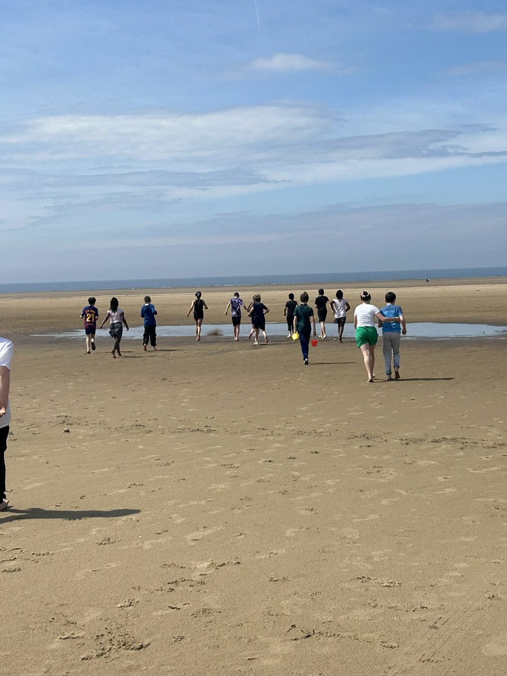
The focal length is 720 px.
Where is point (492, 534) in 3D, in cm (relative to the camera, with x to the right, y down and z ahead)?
(190, 157, 572)

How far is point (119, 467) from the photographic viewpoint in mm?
8375

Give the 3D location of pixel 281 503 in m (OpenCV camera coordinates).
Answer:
(0.27, 1.56, 6.75)

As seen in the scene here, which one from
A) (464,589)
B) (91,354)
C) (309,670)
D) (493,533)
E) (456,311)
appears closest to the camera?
(309,670)

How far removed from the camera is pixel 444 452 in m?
8.65

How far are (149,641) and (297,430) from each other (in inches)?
242

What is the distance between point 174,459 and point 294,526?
2.89 meters

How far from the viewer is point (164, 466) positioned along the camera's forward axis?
8359 mm

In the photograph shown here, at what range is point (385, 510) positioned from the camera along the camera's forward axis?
6.45 meters

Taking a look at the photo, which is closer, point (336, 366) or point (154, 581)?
point (154, 581)

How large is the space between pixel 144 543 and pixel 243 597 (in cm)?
133

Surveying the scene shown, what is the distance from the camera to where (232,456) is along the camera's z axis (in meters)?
8.74

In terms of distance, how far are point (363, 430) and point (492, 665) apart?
6.31 meters

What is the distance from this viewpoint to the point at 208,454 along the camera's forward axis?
889 centimetres

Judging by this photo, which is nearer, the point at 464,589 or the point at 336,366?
the point at 464,589

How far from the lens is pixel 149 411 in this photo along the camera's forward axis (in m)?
12.1

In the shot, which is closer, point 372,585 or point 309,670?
point 309,670

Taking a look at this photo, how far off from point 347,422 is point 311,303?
47.3 m

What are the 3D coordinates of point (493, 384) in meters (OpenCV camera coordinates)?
(4.66, 0.90, 13.91)

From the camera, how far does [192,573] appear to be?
516 cm

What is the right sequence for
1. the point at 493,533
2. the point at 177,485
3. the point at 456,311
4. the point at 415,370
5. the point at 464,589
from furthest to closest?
the point at 456,311, the point at 415,370, the point at 177,485, the point at 493,533, the point at 464,589

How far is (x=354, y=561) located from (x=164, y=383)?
1058cm

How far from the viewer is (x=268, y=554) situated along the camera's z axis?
548 cm
